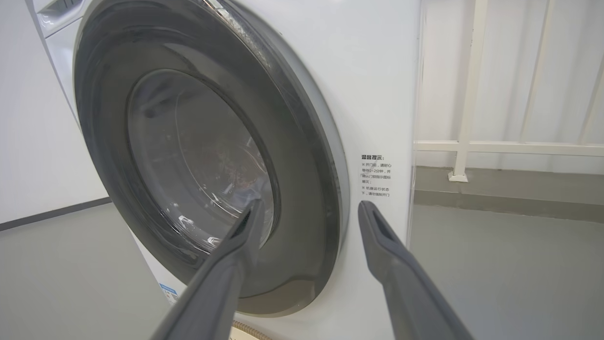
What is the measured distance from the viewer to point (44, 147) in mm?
1192

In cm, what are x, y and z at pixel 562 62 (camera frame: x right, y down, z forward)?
(83.1, -34.2, 69.5)

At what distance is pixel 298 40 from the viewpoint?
218 mm

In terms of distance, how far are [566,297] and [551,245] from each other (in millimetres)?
215

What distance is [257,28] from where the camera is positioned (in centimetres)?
20.5

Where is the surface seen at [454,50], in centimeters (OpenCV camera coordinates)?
(53.9, -42.1, 81.3)

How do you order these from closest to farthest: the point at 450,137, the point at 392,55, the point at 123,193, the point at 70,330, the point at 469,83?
1. the point at 392,55
2. the point at 123,193
3. the point at 70,330
4. the point at 469,83
5. the point at 450,137

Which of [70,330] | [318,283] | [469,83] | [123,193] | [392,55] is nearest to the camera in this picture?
[392,55]

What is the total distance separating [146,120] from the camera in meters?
0.38

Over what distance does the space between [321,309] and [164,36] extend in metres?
0.40

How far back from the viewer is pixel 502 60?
0.76m

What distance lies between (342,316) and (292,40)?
1.173 ft

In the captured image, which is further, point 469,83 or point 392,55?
point 469,83

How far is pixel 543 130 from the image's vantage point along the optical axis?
0.79 m

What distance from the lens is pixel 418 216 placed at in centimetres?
88.3

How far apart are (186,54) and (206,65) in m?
0.03

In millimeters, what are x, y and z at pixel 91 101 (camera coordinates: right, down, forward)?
(-315, -102, 347)

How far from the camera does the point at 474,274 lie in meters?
0.63

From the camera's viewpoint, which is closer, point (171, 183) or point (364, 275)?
point (364, 275)

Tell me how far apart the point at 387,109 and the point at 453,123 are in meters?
0.86

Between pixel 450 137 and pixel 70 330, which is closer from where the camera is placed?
pixel 70 330

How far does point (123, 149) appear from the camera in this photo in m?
0.40

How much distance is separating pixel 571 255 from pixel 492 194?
27.3 cm
